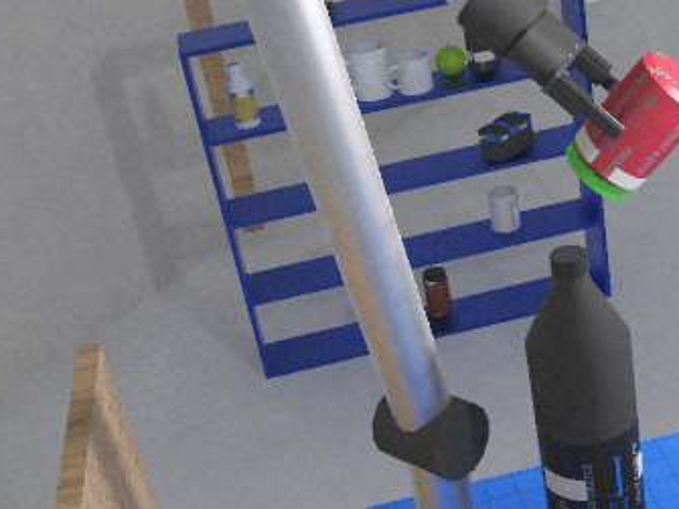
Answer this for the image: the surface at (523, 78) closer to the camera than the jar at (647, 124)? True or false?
False
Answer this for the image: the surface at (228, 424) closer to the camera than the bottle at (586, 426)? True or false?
False
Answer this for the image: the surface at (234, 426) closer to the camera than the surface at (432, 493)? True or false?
False
